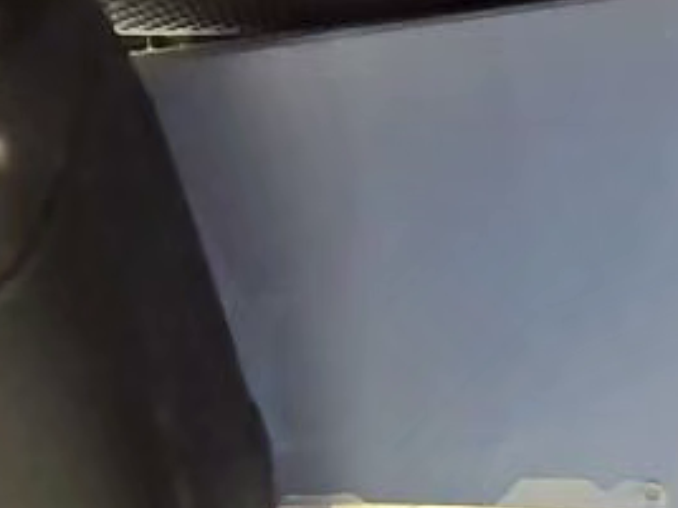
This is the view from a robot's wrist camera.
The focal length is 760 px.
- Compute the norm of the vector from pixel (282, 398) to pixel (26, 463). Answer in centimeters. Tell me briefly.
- It comes to 5.0 centimetres.
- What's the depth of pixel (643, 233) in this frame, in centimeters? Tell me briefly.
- 9.7 centimetres or so.
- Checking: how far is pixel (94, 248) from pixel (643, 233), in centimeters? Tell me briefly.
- approx 6.4 centimetres
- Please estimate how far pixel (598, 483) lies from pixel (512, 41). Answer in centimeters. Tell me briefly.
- Close to 5.8 centimetres.
